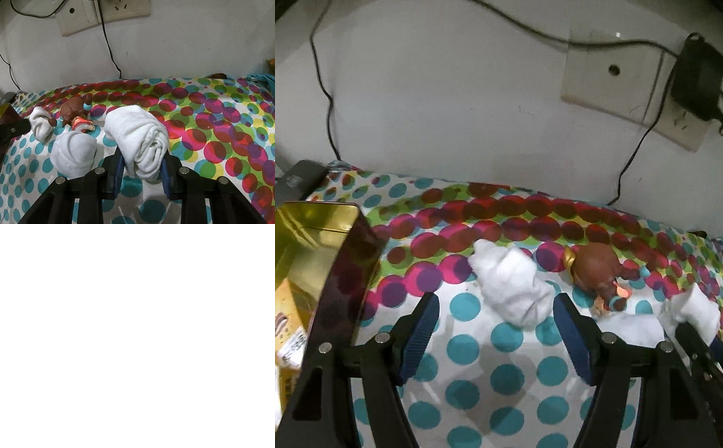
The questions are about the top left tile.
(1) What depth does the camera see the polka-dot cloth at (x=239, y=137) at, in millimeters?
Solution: roughly 126 mm
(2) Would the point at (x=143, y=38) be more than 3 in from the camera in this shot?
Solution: yep
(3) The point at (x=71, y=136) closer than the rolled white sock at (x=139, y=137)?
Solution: nope
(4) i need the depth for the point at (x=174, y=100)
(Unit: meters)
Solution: roughly 0.191 m
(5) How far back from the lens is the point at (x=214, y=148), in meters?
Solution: roughly 0.127 m
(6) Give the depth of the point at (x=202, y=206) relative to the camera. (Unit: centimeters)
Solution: roughly 4.6 cm
